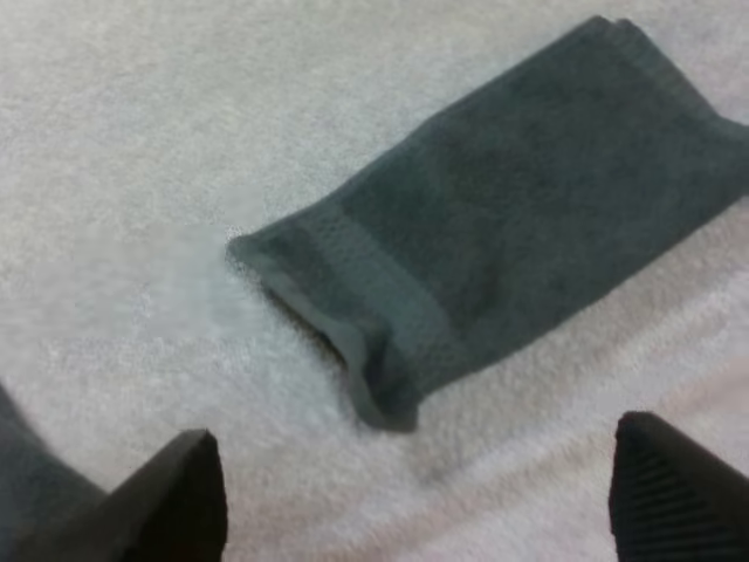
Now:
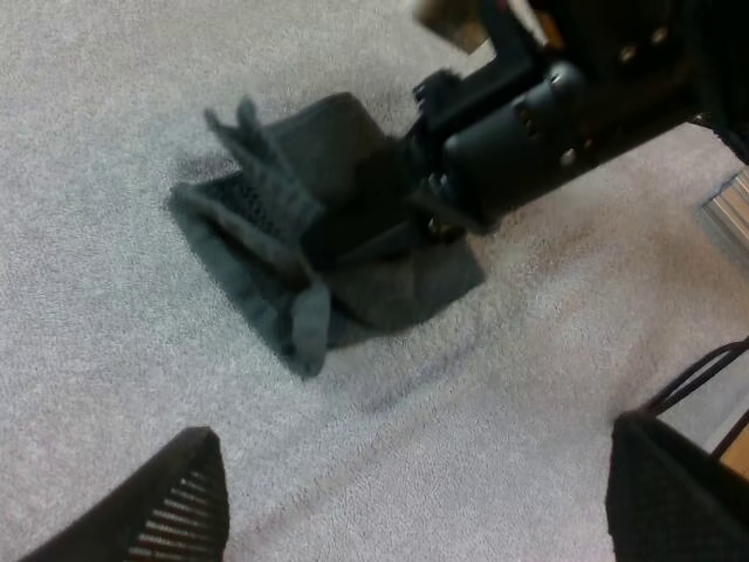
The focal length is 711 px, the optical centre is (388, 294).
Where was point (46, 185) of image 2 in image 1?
[353, 126]
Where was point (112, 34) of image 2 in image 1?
out of view
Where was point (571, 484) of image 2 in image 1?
out of view
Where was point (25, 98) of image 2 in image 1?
[339, 44]
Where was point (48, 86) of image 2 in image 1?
[360, 31]
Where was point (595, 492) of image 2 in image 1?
out of view
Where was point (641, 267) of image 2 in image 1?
out of view
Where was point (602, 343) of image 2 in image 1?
out of view
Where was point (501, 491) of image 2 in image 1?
out of view
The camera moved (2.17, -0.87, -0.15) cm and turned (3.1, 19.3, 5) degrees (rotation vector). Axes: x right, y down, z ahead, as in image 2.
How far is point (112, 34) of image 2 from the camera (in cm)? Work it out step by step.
In image 1: out of view, so can't triangulate
Depth ≈ 44.8 cm
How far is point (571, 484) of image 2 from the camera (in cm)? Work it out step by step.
In image 1: out of view, so can't triangulate
Depth ≈ 42.0 cm
